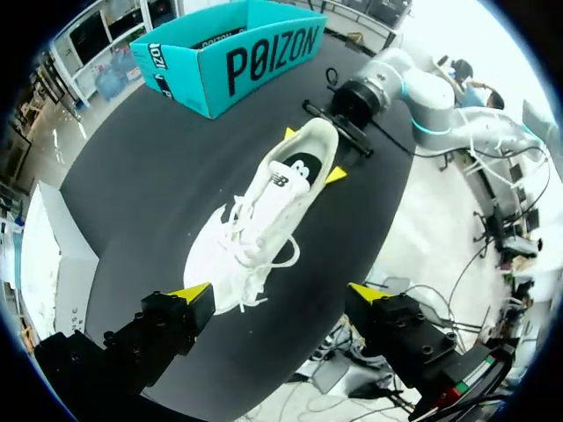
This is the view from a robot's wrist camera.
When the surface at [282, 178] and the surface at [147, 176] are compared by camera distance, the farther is the surface at [147, 176].
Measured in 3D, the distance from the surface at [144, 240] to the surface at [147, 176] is 114 millimetres.
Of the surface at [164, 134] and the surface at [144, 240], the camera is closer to the surface at [144, 240].
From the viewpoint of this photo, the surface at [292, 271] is 271 millimetres away.
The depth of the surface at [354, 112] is 233 millimetres.
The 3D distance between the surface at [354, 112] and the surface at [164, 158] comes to 328 millimetres.
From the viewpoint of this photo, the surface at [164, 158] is 275 millimetres away.
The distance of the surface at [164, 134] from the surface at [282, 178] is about 278 millimetres.
